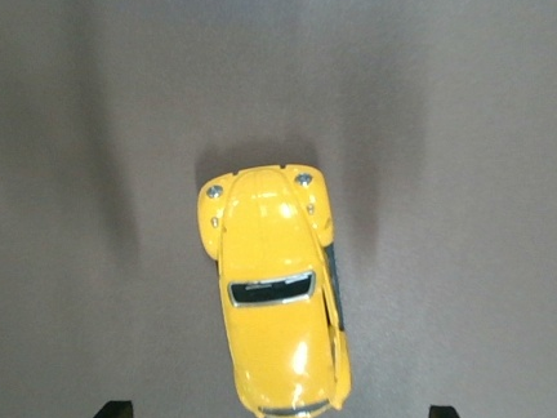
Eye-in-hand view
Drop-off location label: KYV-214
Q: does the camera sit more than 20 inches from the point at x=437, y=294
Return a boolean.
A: False
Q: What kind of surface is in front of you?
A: A plain grey surface
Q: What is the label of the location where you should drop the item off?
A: The drop-off location label is KYV-214.
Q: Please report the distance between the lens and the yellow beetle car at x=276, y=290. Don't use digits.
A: Seven inches
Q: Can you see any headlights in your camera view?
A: Yes, two headlights
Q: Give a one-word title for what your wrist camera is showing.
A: Car
